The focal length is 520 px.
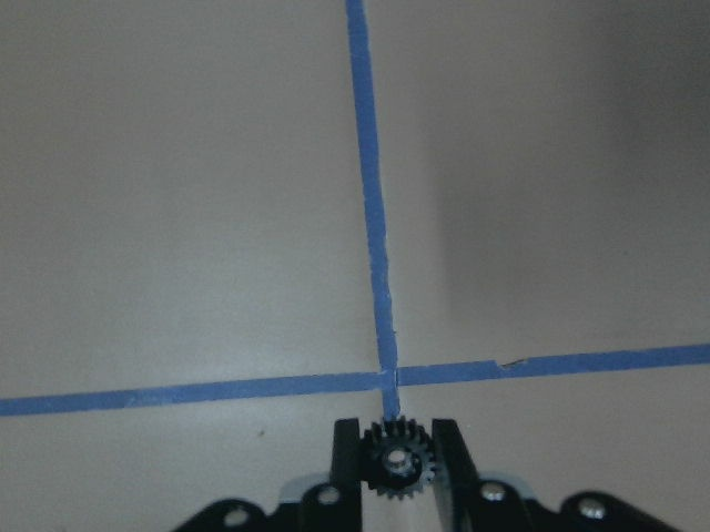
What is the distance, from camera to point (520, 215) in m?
0.260

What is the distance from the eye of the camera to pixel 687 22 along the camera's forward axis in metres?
0.250

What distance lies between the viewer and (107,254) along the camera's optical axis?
0.274 meters

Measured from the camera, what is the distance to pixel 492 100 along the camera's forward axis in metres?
0.257

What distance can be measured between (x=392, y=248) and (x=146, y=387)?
0.151 metres

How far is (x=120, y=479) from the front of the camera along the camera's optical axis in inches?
11.09

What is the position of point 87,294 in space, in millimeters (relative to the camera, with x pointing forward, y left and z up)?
(276, 145, -15)

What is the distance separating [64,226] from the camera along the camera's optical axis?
0.902ft

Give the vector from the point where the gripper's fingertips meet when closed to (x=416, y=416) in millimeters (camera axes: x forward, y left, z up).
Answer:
(109, -19, -21)

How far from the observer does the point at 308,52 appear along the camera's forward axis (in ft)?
0.858

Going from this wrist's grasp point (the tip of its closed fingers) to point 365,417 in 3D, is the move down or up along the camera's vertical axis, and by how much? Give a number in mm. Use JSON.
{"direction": "down", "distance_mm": 22}

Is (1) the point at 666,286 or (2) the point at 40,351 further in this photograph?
(2) the point at 40,351

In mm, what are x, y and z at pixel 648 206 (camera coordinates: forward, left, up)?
(256, -145, 30)

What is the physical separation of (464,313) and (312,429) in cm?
10.1

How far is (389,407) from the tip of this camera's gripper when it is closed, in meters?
0.111

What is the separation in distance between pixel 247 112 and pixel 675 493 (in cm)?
29.5

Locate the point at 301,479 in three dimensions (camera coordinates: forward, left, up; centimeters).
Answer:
(27.5, 3.0, -11.4)

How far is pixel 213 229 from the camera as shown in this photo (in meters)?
0.270

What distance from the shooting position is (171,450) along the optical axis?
0.279 metres

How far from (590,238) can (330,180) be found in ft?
0.442

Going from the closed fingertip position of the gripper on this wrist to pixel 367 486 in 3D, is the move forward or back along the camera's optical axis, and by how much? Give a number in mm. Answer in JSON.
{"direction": "back", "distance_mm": 45}

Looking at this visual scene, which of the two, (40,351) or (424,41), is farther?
(40,351)

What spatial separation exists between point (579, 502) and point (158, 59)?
26.9 centimetres

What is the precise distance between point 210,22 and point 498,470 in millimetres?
275
